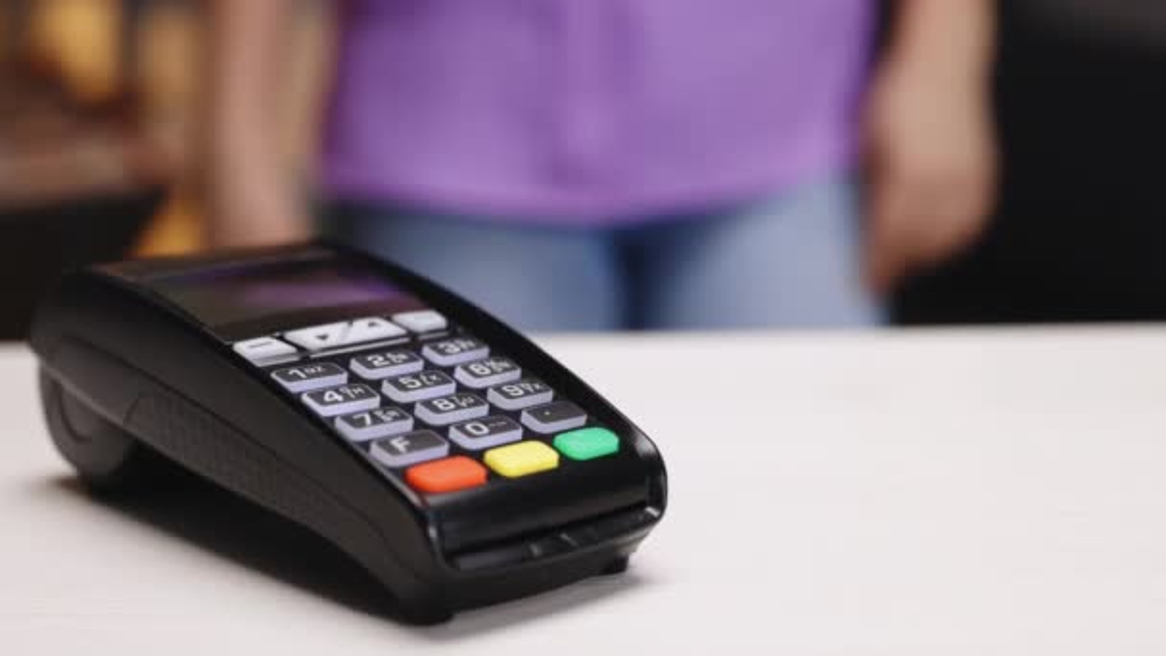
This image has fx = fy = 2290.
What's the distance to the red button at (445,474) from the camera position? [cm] 62.9 centimetres
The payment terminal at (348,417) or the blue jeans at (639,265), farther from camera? the blue jeans
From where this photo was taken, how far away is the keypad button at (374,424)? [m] 0.651 metres
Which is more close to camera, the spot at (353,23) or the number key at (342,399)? the number key at (342,399)
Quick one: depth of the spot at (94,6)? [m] 2.227 metres
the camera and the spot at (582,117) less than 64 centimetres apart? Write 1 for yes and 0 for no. 0
